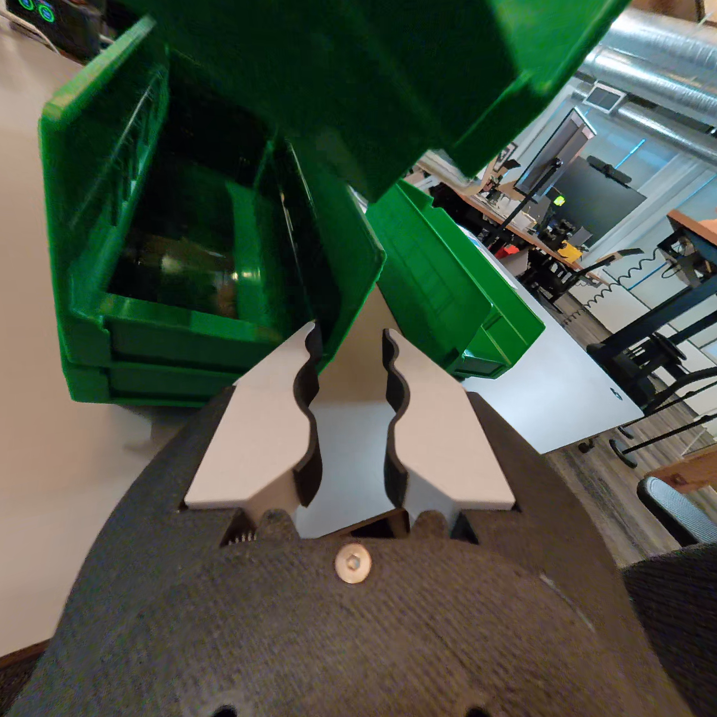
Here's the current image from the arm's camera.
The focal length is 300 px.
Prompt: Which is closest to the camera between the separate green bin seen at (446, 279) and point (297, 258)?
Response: Point (297, 258).

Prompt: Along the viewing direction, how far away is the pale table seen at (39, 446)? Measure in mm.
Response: 130 mm.

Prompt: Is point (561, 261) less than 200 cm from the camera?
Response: No.

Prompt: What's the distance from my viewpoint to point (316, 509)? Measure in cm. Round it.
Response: 18 cm.

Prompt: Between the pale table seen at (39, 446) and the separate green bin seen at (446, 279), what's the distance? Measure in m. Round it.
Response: 0.31 m.

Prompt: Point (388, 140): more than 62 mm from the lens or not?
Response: Yes.

